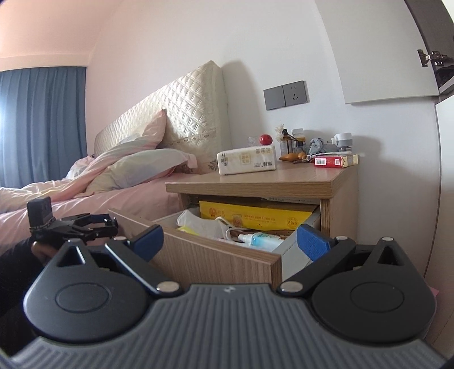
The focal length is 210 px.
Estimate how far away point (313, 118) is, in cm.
70.1
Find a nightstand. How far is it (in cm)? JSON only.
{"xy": [255, 186], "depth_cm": 34.9}
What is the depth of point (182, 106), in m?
0.921
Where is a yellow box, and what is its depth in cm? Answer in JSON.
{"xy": [255, 217], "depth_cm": 43.0}
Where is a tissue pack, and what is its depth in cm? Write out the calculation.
Position in the image: (246, 161)
Opposite edges: (217, 163), (276, 156)
Size in pixels = √((276 − 217)² + (163 − 156)²) = 59 px
Real size ≈ 14.1 cm
Depth = focal length × real size ÷ size in pixels = 210 × 14.1 ÷ 59 = 50.2 cm
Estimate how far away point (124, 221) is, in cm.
33.2
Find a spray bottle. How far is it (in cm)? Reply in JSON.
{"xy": [260, 239], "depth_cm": 37.5}
